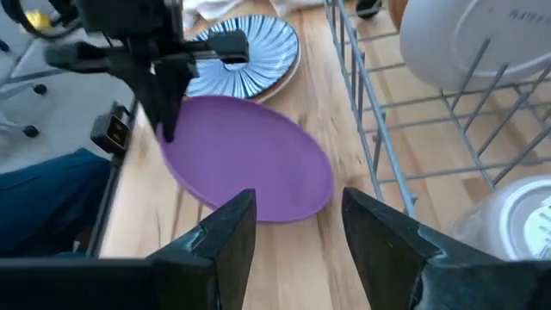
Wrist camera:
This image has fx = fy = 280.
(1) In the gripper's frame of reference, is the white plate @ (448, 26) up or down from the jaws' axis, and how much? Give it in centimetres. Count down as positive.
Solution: -7.6
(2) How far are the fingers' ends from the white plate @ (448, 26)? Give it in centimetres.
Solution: 22.0
